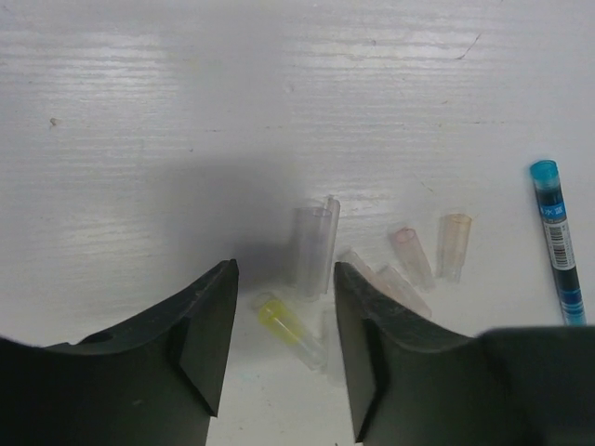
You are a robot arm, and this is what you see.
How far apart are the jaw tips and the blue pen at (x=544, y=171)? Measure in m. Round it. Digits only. 0.12
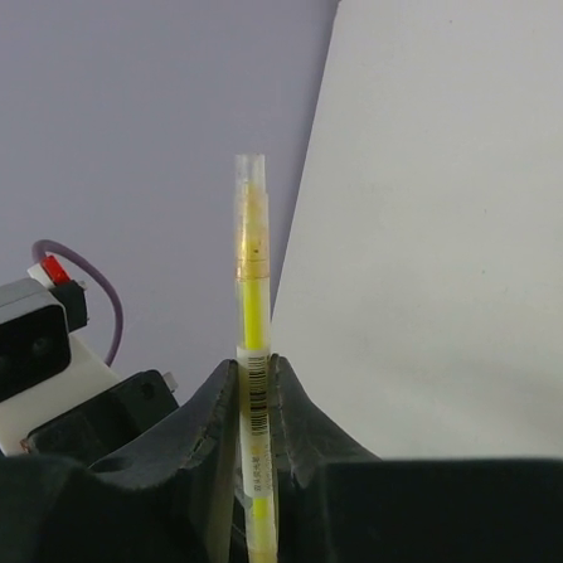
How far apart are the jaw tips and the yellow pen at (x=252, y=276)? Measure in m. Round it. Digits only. 0.03
